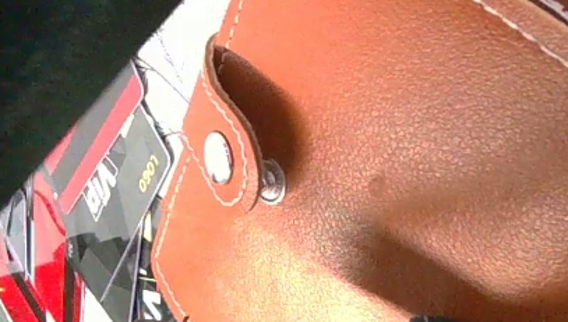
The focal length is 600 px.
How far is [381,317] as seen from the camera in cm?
10.1

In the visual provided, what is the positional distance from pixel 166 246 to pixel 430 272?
6.8cm

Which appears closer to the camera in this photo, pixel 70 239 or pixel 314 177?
pixel 314 177

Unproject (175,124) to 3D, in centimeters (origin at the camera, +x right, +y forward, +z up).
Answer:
(-3.0, 16.7, 1.0)

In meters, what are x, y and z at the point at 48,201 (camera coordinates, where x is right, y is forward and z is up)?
(-0.100, 0.254, -0.017)

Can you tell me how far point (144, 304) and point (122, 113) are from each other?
64mm

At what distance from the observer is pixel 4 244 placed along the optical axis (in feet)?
1.076

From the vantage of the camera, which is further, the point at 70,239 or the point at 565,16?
the point at 70,239

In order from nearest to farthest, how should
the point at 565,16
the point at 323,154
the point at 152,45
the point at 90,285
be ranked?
the point at 565,16 → the point at 323,154 → the point at 152,45 → the point at 90,285

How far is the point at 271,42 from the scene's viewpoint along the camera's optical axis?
100 mm

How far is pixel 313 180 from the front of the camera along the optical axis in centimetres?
10.3

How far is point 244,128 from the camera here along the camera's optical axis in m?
0.099

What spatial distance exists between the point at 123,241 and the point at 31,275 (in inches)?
4.85

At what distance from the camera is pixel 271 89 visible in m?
0.103

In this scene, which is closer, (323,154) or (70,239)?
(323,154)

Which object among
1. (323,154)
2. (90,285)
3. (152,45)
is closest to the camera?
(323,154)

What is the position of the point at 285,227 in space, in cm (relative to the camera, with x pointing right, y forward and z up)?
(0.0, 11.0, -1.2)

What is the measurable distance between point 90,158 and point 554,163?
0.169 metres

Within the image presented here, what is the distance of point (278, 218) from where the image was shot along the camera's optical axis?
4.36 inches

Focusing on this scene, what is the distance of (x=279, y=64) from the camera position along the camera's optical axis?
3.93 inches

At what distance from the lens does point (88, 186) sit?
216 mm

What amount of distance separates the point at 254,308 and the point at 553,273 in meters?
0.062

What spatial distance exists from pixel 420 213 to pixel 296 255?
29 mm
